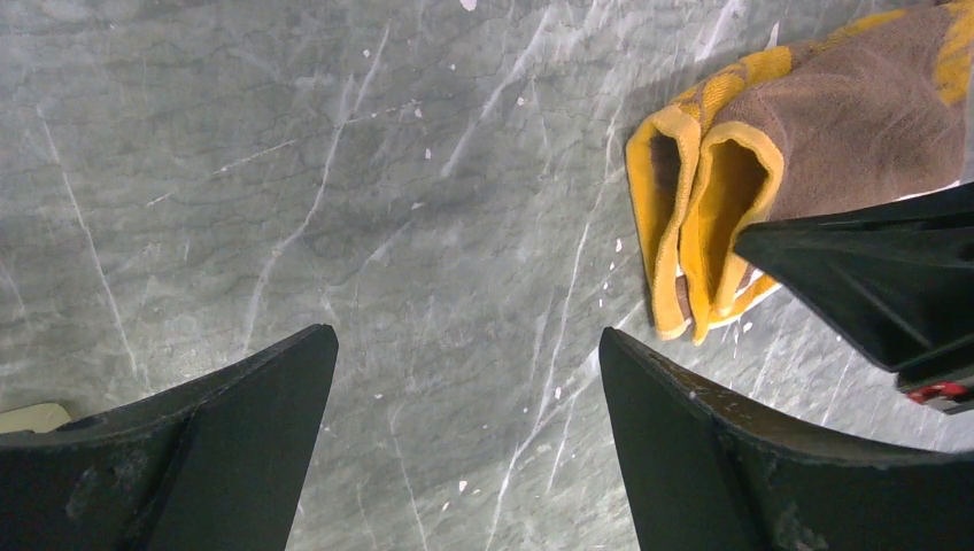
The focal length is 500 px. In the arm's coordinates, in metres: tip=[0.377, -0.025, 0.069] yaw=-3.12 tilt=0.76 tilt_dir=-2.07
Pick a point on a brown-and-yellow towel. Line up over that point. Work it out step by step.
Brown-and-yellow towel: at (817, 131)
Spot straight below the gripper: (404, 284)
Error right in the picture ≈ 0.228 m
Error up in the picture ≈ 0.068 m
Picture right, in the arm's axes = (cos(yaw), sin(yaw)) = (cos(-3.12), sin(-3.12)) = (-1.000, -0.022)
Picture up, in the arm's axes = (-sin(yaw), cos(yaw)) = (0.022, -1.000)
Move = error right × picture right + error up × picture up = 0.228 × (-1.000, -0.022) + 0.068 × (0.022, -1.000) = (-0.227, -0.073) m
Target = tip + move = (0.377, -0.025) + (-0.227, -0.073) = (0.150, -0.098) m
Distance to move = √((-0.227)² + (-0.073)²) = 0.238 m
Lined up before the move (within 0.02 m)? 0.238 ≥ 0.02, so no
